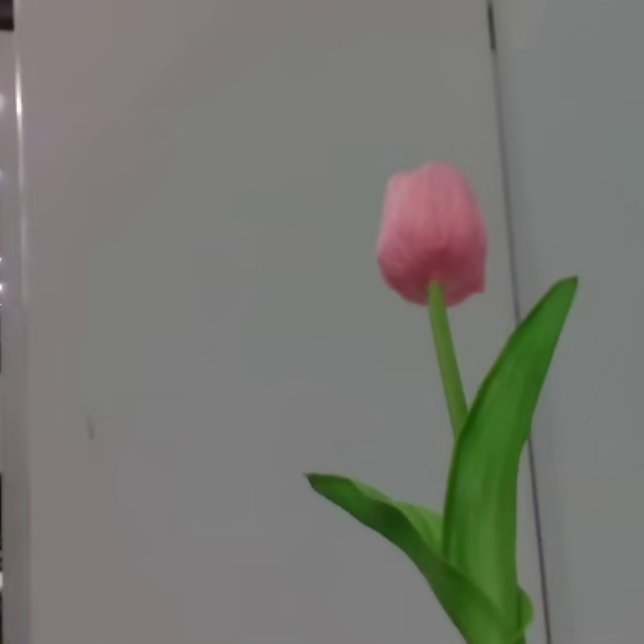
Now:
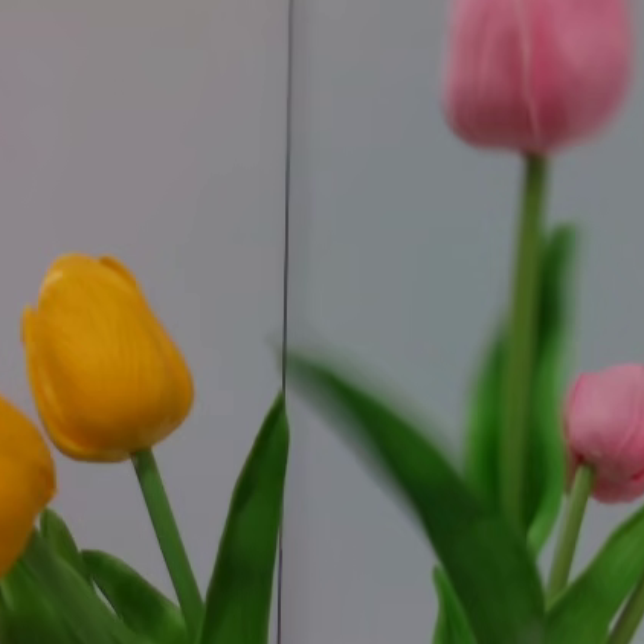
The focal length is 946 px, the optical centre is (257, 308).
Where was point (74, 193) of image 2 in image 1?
[287, 464]
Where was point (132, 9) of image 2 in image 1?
[331, 261]
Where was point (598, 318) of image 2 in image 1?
out of view
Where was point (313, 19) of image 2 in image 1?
[532, 238]
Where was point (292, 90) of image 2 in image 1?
[518, 317]
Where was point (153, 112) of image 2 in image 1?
[364, 364]
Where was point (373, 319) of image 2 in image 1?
out of view
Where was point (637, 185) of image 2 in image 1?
out of view
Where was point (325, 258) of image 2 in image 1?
[581, 515]
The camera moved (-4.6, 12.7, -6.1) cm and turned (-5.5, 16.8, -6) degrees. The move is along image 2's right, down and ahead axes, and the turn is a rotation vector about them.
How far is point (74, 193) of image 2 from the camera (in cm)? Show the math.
Same point in image 1: (287, 464)
Lens distortion: small
Corrected for the turn = (287, 464) rotated by (5.5, -16.8, 6) degrees = (-7, 363)
Disparity in y = 363 - 193 = 170 px
Pixels from centre = 363 - 308 = 55 px
Depth = (focal length · move down - pixels from centre · move ahead) / disparity = (946 · 12.7 - 55 · (-6.1)) / 170 = (12014.2 - (-335.5)) / 170 = 12349.7 / 170 = 72.6 cm
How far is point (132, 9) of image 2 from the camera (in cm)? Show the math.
Same point in image 1: (331, 261)
Lens distortion: small
Corrected for the turn = (331, 261) rotated by (5.5, -16.8, 6) degrees = (60, 160)
Disparity in y = 160 - 9 = 151 px
Pixels from centre = 160 - 308 = -148 px
Depth = (focal length · move down - pixels from centre · move ahead) / disparity = (946 · 12.7 - (-148) · (-6.1)) / 151 = (12014.2 - 902.8) / 151 = 11111.4 / 151 = 73.6 cm
